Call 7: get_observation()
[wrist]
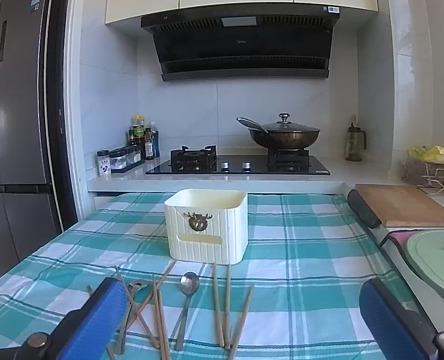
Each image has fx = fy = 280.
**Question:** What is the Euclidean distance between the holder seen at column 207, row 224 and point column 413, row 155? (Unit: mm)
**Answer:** 841 millimetres

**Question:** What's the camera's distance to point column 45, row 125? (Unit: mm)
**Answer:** 1020 millimetres

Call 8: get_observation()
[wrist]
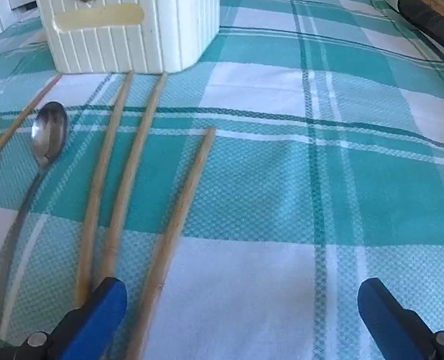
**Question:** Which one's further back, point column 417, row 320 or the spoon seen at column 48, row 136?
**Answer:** the spoon seen at column 48, row 136

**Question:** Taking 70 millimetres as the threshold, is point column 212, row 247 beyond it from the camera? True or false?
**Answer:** true

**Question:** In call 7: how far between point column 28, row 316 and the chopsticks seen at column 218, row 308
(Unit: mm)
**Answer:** 348 millimetres

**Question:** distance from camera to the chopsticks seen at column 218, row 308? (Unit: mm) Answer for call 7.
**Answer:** 421 millimetres

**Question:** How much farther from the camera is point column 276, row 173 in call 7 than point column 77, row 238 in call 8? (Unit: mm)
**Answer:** 948 millimetres

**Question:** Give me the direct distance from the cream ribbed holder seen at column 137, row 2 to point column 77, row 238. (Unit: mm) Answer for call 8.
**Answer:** 169 millimetres

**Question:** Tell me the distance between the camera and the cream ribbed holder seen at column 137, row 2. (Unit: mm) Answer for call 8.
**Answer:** 176 millimetres

